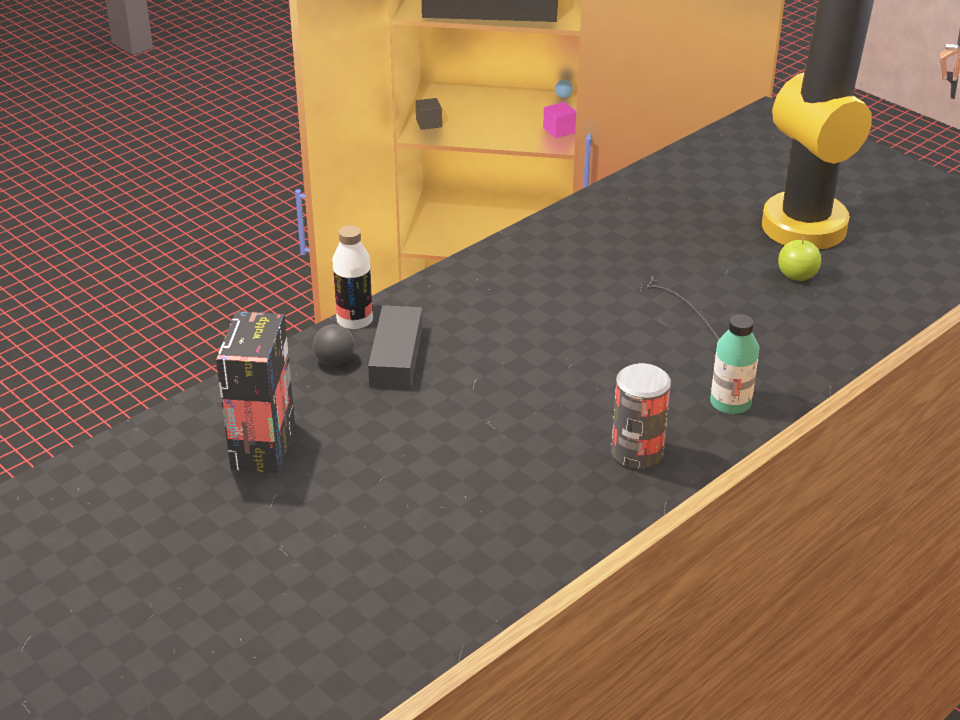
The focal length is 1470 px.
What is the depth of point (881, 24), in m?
4.381
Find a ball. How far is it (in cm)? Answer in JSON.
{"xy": [333, 345], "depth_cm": 197.2}
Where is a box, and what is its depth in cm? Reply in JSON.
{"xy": [256, 391], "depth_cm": 175.7}
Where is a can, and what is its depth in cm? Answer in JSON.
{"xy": [640, 416], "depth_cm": 178.5}
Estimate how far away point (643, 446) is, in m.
1.813
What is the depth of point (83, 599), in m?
1.662
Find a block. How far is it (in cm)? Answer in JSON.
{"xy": [395, 347], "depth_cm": 198.2}
